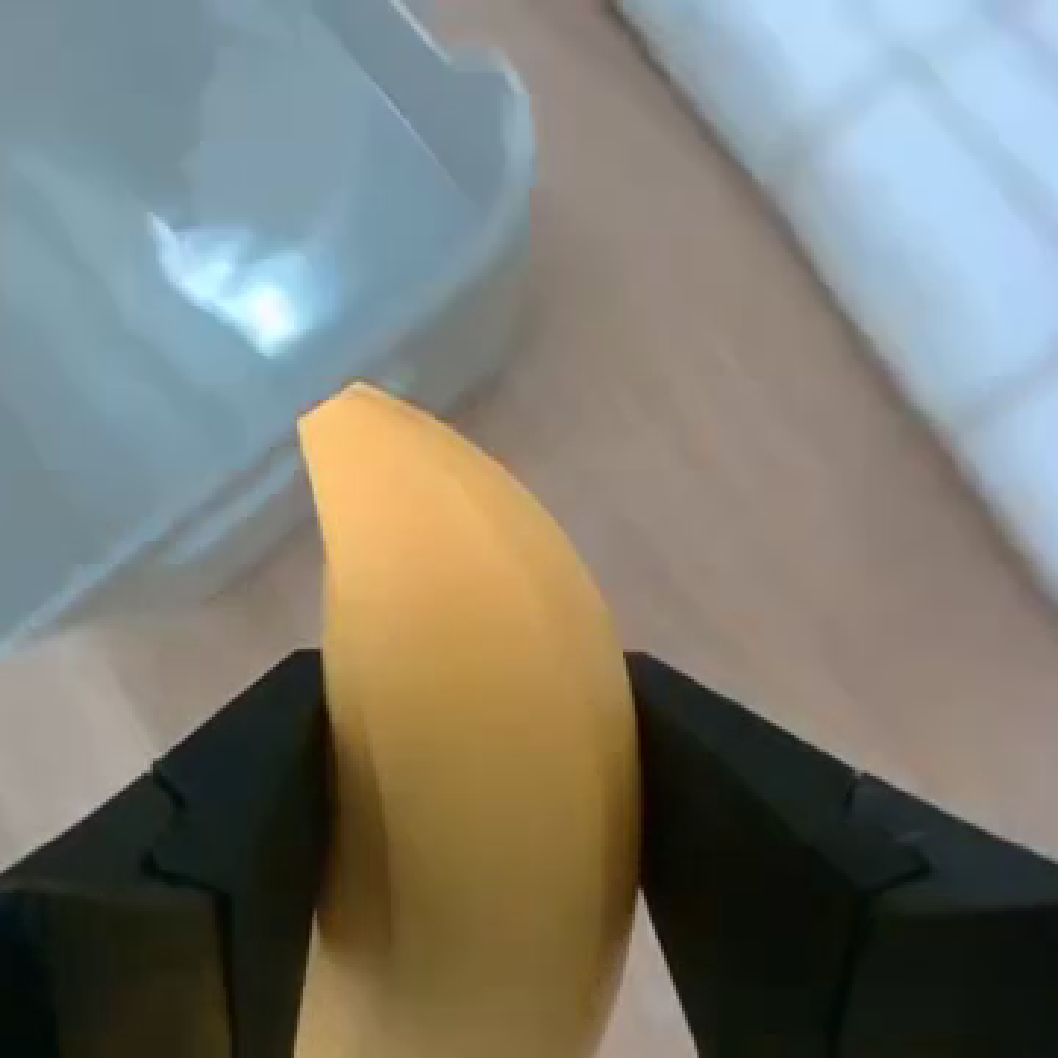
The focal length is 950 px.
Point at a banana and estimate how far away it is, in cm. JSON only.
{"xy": [477, 909], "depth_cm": 8.8}
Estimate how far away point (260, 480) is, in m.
0.160
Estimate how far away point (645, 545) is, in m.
0.210
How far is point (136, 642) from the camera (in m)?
0.239
